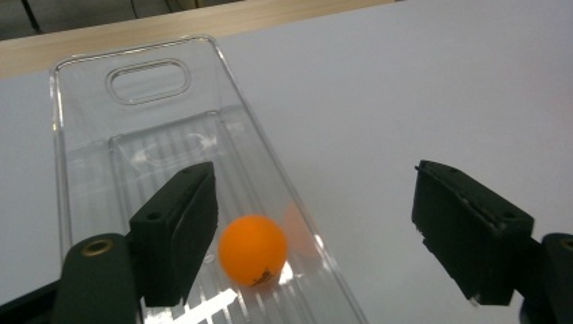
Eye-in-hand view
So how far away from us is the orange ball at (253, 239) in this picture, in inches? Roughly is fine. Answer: Depth: 6 in.
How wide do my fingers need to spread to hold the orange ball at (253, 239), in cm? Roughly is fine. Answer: I'd say 4 cm.
